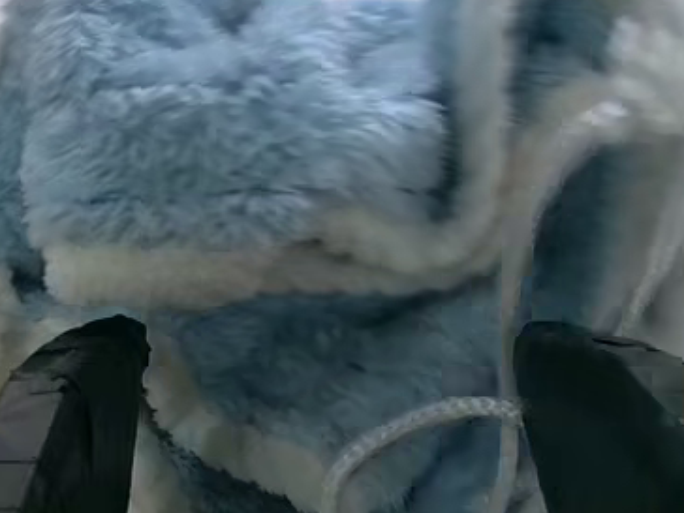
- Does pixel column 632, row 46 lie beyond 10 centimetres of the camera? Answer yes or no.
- No.
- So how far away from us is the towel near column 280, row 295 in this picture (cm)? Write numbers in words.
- Nine centimetres.
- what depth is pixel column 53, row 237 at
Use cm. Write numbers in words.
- Eight centimetres.
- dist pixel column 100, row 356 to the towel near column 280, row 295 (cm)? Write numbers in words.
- Two centimetres.
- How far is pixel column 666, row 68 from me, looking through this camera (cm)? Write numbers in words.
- Nine centimetres.
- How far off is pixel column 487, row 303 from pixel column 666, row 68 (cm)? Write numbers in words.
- Three centimetres.
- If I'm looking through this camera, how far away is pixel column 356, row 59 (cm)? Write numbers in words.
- Nine centimetres.
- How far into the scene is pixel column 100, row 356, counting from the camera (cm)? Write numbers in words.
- Eight centimetres.
